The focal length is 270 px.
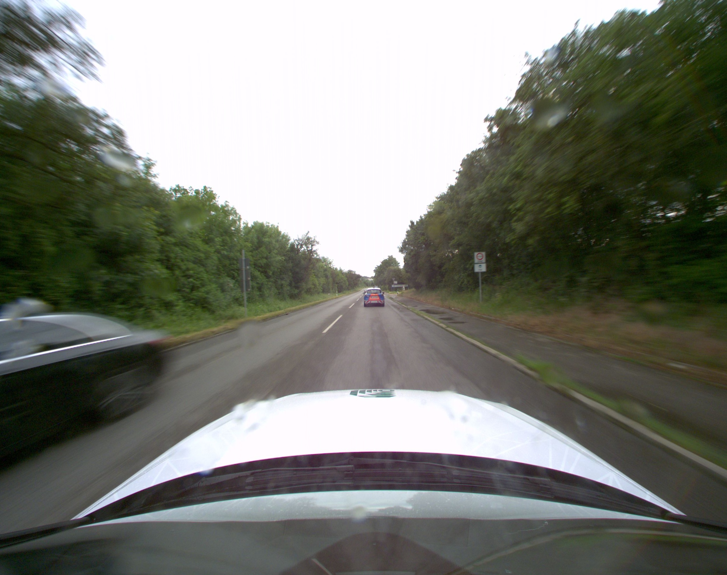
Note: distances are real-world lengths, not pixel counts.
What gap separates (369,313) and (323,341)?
8.08m

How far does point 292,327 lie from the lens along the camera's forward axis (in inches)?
452

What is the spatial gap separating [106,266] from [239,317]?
661 centimetres

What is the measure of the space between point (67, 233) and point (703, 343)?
16.7 m

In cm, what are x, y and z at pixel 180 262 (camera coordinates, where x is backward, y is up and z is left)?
(-1511, 131, 1045)

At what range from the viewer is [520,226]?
333 inches

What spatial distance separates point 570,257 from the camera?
10660 mm

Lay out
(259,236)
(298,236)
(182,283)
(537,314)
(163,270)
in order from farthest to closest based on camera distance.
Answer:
(298,236) > (259,236) > (182,283) > (163,270) > (537,314)

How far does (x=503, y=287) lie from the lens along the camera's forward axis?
14143mm

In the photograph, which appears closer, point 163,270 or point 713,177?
point 713,177

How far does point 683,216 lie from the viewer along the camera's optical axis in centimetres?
590

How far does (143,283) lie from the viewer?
11.8m

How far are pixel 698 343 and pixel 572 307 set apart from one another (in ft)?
12.3

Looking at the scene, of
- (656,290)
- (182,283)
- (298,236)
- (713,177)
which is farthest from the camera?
(298,236)

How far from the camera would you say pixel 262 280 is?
25.8 meters

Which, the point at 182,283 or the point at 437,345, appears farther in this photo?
the point at 182,283

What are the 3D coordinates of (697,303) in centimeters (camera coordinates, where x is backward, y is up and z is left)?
(-563, -37, -682)

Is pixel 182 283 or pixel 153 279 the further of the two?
pixel 182 283

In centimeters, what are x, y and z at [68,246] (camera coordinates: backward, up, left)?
(-941, 133, 1040)

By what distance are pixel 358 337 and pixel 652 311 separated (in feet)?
23.4

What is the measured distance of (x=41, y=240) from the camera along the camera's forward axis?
831cm

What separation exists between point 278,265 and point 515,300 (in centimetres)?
2271

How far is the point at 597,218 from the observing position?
8.35 meters
